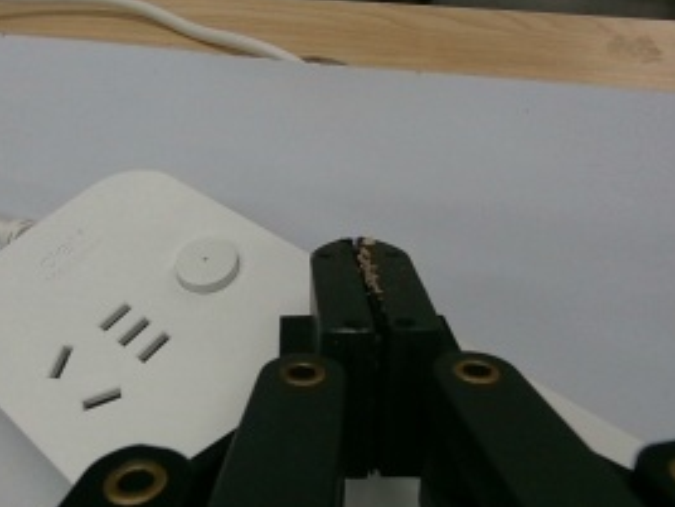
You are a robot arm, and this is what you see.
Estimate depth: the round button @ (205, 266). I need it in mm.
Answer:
Approximately 122 mm.
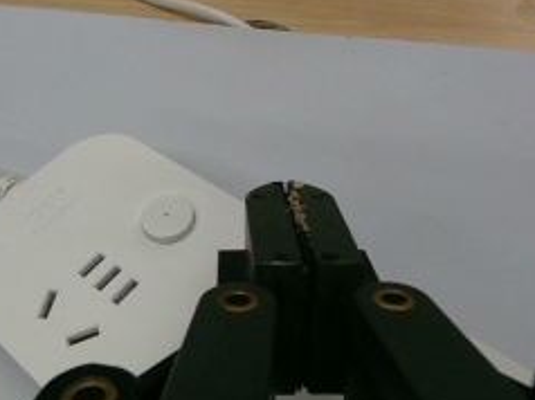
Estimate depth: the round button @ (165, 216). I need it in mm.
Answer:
Approximately 131 mm.
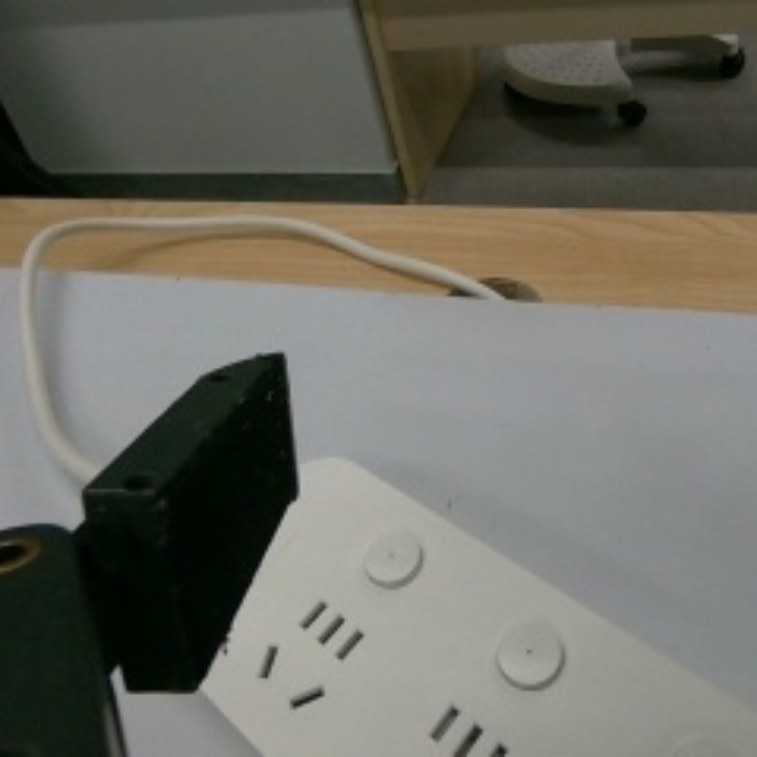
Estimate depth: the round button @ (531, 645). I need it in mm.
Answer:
Approximately 150 mm.
